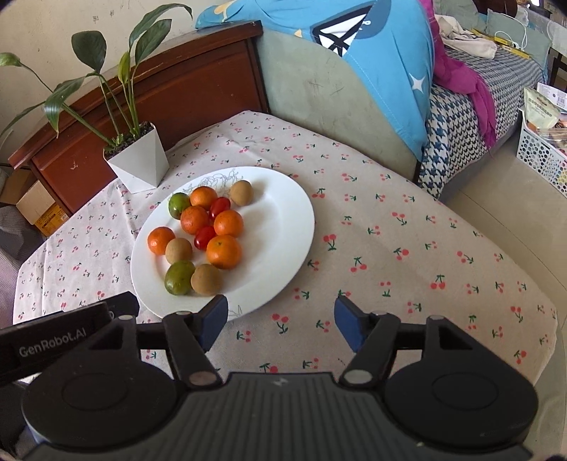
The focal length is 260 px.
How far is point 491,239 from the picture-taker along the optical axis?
54.5 centimetres

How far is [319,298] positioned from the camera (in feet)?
0.700

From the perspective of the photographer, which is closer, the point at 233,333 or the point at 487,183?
the point at 233,333

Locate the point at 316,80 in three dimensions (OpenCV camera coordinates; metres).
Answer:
(0.056, -0.239, 0.346)

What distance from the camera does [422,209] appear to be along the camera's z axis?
0.799 feet

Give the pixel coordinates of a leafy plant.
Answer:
(90, 49)

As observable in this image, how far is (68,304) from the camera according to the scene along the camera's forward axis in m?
0.253

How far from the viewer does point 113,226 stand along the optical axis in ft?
1.087

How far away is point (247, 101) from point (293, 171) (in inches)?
9.85

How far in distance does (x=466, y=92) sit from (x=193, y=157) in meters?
0.491

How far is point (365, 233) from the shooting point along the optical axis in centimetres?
24.1

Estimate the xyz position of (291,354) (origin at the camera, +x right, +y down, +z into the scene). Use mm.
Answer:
(9, 89, 189)

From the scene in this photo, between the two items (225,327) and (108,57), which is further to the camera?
(108,57)

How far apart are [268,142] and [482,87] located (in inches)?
18.88

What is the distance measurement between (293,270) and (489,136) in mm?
592

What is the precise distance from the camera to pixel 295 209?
26.2cm

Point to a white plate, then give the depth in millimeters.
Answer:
[280, 227], 258 millimeters

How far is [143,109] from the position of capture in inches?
14.12
